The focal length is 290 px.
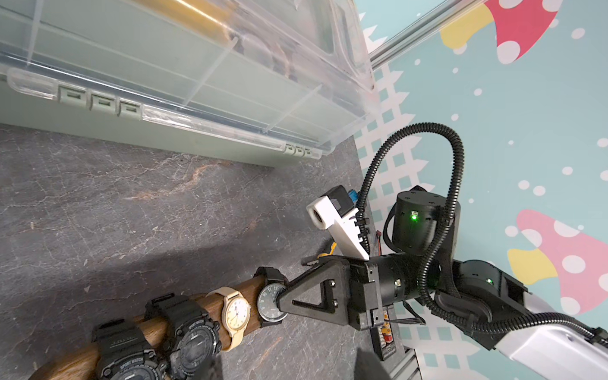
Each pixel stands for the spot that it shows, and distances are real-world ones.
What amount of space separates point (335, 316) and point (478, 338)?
0.152 m

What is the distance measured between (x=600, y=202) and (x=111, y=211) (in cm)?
79.3

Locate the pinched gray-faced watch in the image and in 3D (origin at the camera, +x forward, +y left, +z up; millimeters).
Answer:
(271, 302), at (317, 37, -118)

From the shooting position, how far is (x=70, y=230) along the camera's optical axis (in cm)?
27.0

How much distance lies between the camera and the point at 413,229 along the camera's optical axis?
0.342 m

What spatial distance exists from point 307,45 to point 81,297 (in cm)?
31.5

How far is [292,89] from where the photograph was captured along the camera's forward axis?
0.306 m

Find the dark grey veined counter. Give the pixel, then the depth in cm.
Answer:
(4, 226), 23.5 cm

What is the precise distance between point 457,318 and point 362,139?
2.024 ft

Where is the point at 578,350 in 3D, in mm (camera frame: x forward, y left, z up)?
(277, -255, -142)

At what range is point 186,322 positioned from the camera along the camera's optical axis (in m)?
0.233

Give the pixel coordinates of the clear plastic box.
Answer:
(139, 23)

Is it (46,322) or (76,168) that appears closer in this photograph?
(46,322)

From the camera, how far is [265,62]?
0.864ft

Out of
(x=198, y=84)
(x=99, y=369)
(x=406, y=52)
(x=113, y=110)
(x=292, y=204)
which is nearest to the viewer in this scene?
(x=99, y=369)

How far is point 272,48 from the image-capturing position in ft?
0.852

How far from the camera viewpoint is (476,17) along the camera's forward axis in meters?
0.714

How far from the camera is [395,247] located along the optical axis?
1.245 ft

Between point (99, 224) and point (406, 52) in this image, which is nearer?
point (99, 224)

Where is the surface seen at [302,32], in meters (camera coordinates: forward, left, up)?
(0.307, 0.003, 0.150)
